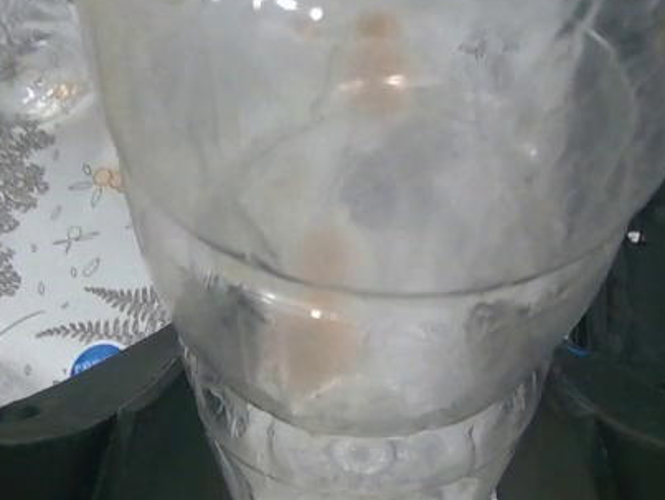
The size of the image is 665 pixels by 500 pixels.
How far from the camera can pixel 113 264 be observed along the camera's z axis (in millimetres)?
307

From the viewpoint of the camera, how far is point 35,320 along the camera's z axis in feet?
0.979

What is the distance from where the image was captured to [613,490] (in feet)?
0.206

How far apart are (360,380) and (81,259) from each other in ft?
0.905

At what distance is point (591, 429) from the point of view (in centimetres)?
7.2

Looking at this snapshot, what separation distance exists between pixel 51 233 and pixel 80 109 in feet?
0.232

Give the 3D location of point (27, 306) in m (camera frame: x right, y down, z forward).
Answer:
(-0.138, 0.025, 0.301)

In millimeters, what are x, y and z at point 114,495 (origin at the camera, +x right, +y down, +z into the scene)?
(-24, 27, 74)

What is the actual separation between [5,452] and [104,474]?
2.0cm

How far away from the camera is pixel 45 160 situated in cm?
33.0

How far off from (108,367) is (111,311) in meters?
0.213

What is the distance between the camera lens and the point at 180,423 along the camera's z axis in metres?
0.098

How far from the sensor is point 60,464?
6.1cm

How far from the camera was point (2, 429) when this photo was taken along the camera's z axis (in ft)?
0.231

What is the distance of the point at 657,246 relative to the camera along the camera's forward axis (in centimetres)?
30.2

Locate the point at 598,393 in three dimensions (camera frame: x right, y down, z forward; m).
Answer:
(0.035, 0.019, 0.083)

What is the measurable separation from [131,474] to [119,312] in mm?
230
